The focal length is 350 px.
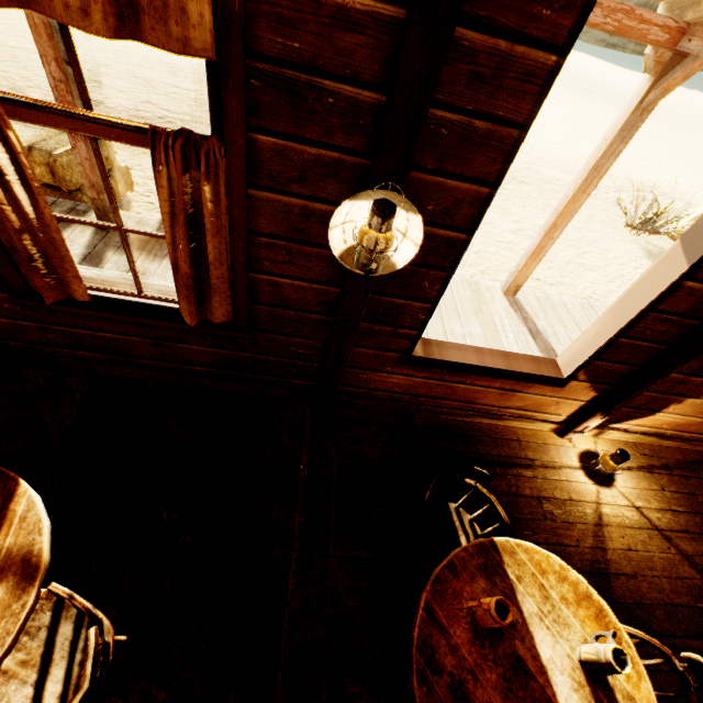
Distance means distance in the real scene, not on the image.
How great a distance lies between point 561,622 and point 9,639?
2217mm

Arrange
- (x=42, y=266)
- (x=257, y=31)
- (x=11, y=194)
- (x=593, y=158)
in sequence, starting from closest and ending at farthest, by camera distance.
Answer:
1. (x=257, y=31)
2. (x=11, y=194)
3. (x=42, y=266)
4. (x=593, y=158)

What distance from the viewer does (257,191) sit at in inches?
67.5

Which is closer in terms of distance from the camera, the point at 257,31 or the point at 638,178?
the point at 257,31

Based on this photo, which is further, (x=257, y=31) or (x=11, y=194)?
(x=11, y=194)

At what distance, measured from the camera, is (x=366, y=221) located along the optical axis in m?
1.72

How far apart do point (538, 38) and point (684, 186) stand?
54.2ft

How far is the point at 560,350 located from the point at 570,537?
87.9 inches

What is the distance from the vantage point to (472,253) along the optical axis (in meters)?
6.20

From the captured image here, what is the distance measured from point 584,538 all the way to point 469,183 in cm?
282

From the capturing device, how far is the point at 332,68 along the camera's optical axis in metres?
1.35

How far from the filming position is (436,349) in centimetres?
270

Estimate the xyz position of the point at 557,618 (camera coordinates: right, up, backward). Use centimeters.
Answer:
(95, -124, -163)

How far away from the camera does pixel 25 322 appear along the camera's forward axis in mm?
2420

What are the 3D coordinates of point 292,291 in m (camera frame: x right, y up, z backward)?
(-0.36, 0.37, -2.18)

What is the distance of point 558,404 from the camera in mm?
3086

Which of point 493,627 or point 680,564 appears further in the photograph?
point 680,564

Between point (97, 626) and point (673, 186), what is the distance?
17.6 m

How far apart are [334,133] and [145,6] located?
753 millimetres

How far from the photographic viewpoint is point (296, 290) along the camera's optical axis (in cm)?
217

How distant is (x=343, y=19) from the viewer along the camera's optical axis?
1.25 meters

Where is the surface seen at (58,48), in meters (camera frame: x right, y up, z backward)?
(-2.39, 2.47, -2.87)

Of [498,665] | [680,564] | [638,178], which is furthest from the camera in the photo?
[638,178]
